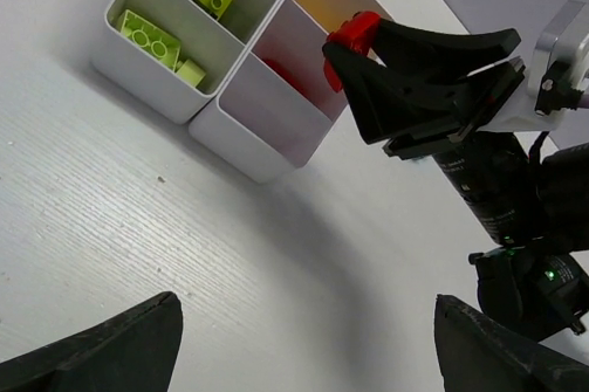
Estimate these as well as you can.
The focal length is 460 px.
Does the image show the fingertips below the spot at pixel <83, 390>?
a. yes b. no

b. no

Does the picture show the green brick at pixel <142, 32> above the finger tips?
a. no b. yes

b. yes

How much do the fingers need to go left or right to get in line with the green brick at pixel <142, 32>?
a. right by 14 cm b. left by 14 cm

b. left by 14 cm

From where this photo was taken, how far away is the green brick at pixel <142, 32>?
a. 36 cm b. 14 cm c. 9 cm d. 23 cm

a. 36 cm

